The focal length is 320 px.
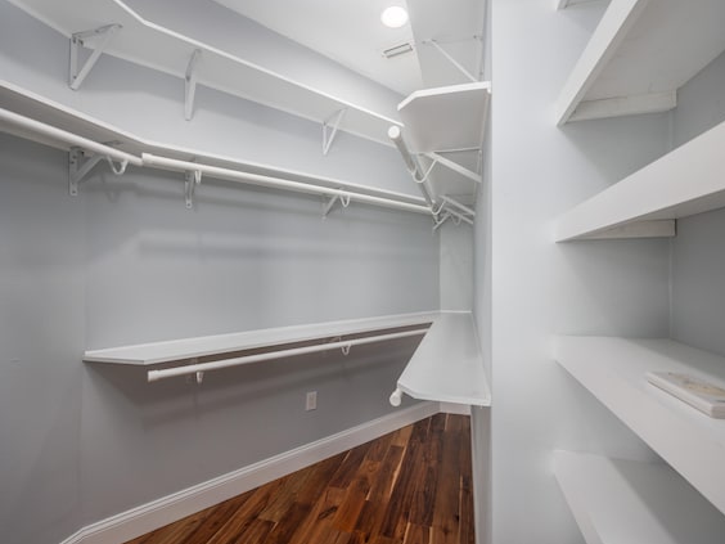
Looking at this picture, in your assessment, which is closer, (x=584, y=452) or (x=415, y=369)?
(x=584, y=452)

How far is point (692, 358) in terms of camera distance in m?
0.55

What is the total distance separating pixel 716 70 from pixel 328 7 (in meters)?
1.70

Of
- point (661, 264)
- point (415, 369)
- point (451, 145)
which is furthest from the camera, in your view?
point (451, 145)

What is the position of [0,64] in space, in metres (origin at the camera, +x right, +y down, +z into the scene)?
(-1.17, -0.68, 1.11)

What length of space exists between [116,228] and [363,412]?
1792 millimetres

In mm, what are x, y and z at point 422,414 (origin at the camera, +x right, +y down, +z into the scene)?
(505, 1179, 2605)

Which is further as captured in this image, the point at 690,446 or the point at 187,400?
the point at 187,400

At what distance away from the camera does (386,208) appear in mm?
2358

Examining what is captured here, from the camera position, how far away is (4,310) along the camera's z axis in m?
1.14

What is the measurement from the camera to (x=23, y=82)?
117 centimetres

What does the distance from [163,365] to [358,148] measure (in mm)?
1728

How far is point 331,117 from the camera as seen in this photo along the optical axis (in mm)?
1991

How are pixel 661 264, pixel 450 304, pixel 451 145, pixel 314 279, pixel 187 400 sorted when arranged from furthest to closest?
pixel 450 304 > pixel 314 279 > pixel 187 400 > pixel 451 145 > pixel 661 264

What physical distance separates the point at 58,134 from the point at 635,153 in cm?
162

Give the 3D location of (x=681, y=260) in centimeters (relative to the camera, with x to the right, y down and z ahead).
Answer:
(72, -3, 68)

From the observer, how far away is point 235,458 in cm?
173

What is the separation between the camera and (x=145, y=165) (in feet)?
4.50

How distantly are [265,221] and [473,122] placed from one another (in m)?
1.23

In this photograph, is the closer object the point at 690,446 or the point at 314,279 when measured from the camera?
the point at 690,446

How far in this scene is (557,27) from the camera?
2.61ft

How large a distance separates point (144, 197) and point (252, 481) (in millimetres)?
1550

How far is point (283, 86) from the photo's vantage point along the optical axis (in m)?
1.63
